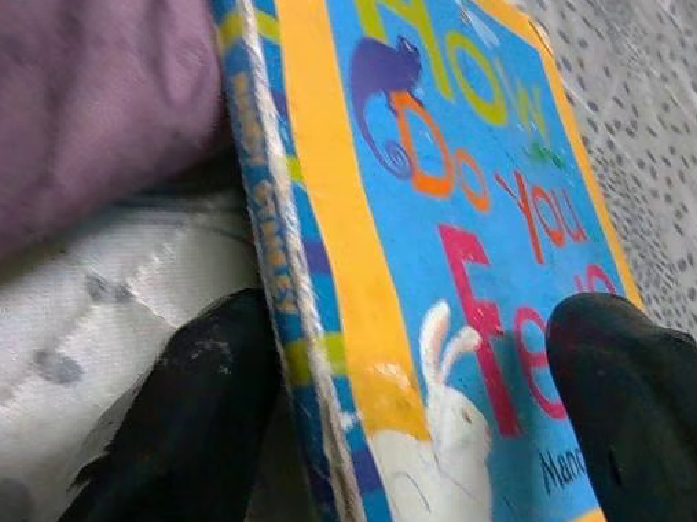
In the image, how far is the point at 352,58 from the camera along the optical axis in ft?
0.36

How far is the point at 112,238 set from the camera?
3.91 inches

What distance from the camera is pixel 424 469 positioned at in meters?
0.08

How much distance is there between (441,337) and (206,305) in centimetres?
4.4

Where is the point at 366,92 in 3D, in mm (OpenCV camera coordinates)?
(4, -33, 111)

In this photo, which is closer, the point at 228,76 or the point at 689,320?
the point at 228,76

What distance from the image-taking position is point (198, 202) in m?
0.11

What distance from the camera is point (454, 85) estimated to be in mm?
145

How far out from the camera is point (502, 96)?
0.17 metres

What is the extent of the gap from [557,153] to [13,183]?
170 mm

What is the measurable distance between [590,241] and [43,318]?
158 millimetres

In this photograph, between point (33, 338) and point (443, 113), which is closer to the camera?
point (33, 338)

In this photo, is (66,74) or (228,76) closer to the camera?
(66,74)

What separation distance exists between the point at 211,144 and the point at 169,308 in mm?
31

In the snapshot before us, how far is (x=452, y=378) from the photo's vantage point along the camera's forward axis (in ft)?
0.32

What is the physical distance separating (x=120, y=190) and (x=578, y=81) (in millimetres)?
226

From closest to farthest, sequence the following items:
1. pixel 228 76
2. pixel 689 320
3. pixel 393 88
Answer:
pixel 228 76, pixel 393 88, pixel 689 320

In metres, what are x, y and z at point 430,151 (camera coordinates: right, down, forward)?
(0.018, -0.024, 0.123)

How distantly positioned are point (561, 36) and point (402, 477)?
23.6 cm

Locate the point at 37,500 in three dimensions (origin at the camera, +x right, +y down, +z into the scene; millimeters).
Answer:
(-45, 35, 82)

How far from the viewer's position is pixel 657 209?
0.25 meters

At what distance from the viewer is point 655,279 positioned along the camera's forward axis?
220 mm

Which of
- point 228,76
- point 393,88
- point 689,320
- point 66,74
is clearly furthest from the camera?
point 689,320
